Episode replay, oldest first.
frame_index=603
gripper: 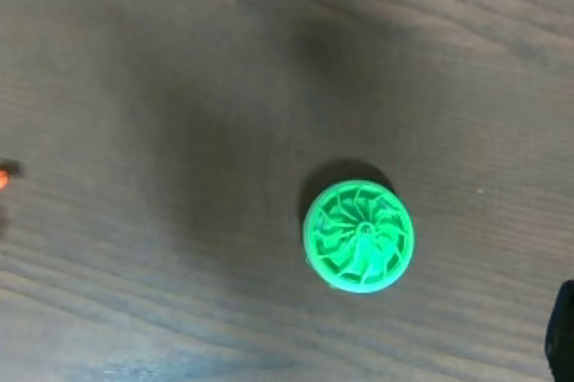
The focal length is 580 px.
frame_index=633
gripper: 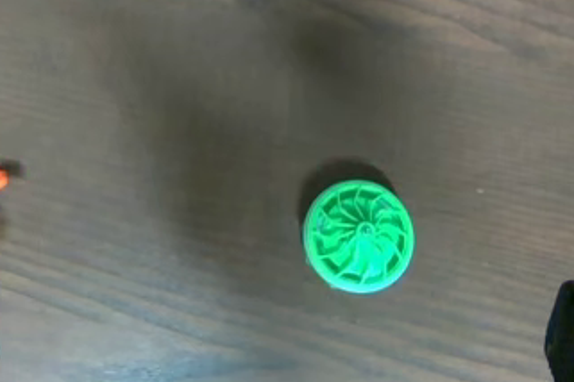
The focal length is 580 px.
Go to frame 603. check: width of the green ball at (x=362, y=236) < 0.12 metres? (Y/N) Y
